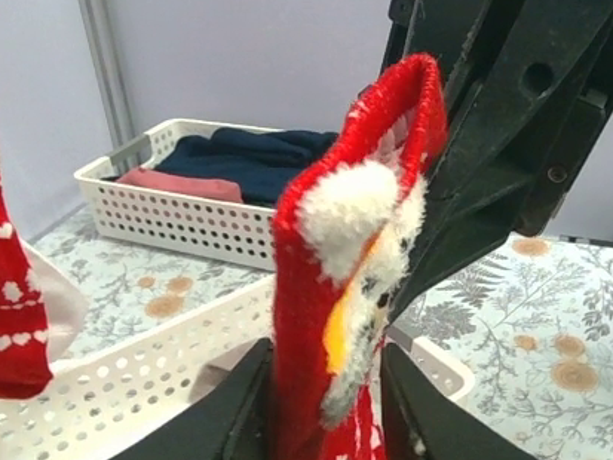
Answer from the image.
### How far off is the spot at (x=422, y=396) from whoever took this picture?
0.105 m.

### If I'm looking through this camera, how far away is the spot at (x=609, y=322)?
0.592 m.

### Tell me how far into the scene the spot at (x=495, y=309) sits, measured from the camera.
0.624 m.

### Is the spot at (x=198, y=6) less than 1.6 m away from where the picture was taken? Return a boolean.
True

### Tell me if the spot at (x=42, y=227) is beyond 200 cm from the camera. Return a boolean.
False

